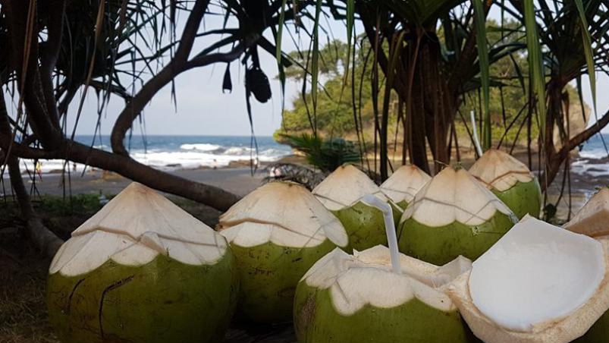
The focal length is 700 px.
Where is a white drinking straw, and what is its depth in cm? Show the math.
Position in the image: (387, 228)
Edges: (372, 194), (401, 272)
Apparent size = sqrt((401 - 372)**2 + (272 - 194)**2) = 83 px
Actual size ~ 8.0 cm
Depth = focal length * actual size / apparent size = 700 * 8.0 / 83 = 67.5 cm
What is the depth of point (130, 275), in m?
0.712
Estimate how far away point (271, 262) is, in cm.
87.3
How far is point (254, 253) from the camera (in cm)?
87.3
